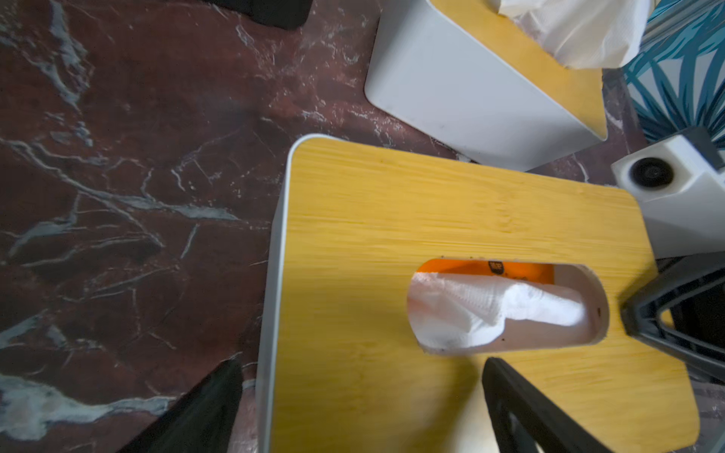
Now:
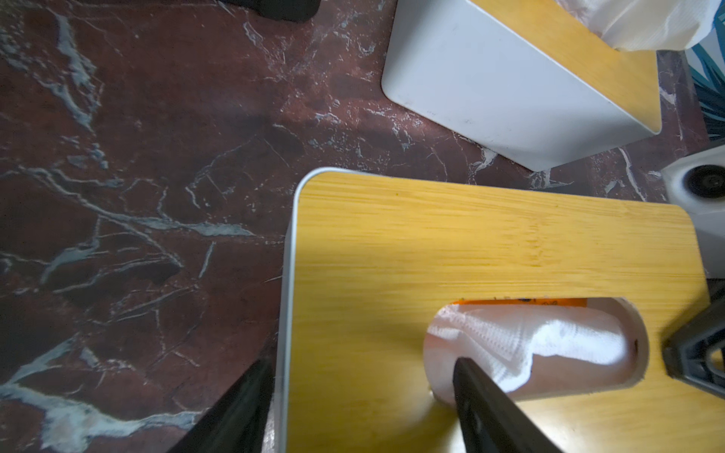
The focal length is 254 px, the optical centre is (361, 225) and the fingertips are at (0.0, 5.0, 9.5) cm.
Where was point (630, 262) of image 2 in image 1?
[587, 234]
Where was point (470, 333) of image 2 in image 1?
[450, 295]
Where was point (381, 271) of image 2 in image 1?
[369, 227]
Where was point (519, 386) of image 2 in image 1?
[494, 338]
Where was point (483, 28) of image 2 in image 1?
[453, 37]
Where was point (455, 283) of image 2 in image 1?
[435, 242]
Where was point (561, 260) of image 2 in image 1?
[529, 228]
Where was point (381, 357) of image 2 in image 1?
[369, 304]
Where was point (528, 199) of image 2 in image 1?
[497, 174]
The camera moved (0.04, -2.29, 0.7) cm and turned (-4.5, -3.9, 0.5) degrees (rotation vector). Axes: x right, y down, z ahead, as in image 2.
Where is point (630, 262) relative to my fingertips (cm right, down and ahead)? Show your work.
In image 1: (587, 234)
Lens distortion: small
Corrected for the turn = (587, 234) rotated by (4.5, 3.9, -0.5) degrees = (620, 212)
Shift in y = 212 - 262 = -50 px
Pixels from centre = 212 - 225 = -13 px
Depth = (focal length × move down - pixels from centre × move ahead) / shift = (254 × (-2.29) - (-13) × 0.7) / (-50) = (-581.66 - (-9.1)) / (-50) = -572.56 / (-50) = 11.5 cm
Right of the camera = (x - centre x) × depth / focal length = (630 - 361) × 11.5 / 254 = 12.2 cm
Down from the camera = (y - centre y) × depth / focal length = (262 - 225) × 11.5 / 254 = 1.7 cm
Offset = (right, down, depth) - fingertips = (12.2, 1.7, 11.5) - (0.0, 5.0, 9.5) = (12.2, -3.3, 2.0) cm
Is that point where the fingertips would close? no
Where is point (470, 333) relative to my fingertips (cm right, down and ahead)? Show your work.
In image 1: (450, 295)
Lens distortion: small
Corrected for the turn = (450, 295) rotated by (4.5, 3.9, -0.5) degrees = (469, 275)
Shift in y = 275 - 333 = -58 px
Pixels from centre = 275 - 225 = 50 px
Depth = (focal length × move down - pixels from centre × move ahead) / shift = (254 × (-2.29) - 50 × 0.7) / (-58) = (-581.66 - 35) / (-58) = -616.66 / (-58) = 10.6 cm
Right of the camera ≈ 4.6 cm
Down from the camera ≈ 4.2 cm
Offset = (right, down, depth) - fingertips = (4.6, 4.2, 10.6) - (0.0, 5.0, 9.5) = (4.6, -0.8, 1.1) cm
Is that point where the fingertips would close? maybe
